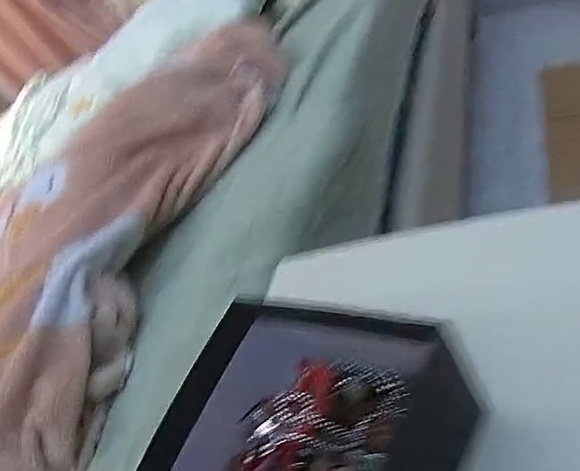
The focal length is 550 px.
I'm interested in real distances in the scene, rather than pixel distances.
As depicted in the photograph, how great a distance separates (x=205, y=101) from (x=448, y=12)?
2.665ft

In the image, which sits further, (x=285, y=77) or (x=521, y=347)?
(x=285, y=77)

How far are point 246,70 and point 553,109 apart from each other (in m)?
0.776

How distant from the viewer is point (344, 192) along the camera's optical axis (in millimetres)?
486

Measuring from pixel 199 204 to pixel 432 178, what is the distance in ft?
1.180

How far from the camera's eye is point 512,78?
124.7 cm

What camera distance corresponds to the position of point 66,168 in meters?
0.539

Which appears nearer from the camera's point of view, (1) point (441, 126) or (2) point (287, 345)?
(2) point (287, 345)

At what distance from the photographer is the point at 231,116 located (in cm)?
56.9

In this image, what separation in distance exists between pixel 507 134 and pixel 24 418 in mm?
1040

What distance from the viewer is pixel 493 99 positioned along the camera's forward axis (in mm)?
1214

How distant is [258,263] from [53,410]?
0.574ft

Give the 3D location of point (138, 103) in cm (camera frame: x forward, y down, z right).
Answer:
(57.4, -15.0, -16.7)

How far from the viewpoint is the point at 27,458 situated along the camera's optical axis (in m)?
0.333

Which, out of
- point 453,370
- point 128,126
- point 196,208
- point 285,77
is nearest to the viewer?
point 453,370

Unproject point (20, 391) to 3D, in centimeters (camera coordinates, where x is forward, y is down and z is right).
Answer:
(34.8, 9.4, -19.6)

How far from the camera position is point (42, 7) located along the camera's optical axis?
70.76 inches

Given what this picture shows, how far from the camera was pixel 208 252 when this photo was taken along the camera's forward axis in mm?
426

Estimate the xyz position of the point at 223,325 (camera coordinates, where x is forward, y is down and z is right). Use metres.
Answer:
(0.242, 0.039, -0.030)

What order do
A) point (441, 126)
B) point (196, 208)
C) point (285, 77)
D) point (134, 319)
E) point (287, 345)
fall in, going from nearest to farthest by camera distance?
point (287, 345) → point (134, 319) → point (196, 208) → point (285, 77) → point (441, 126)

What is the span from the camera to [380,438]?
0.638 feet

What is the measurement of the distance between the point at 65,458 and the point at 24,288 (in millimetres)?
142

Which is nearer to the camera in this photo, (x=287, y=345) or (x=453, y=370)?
(x=453, y=370)
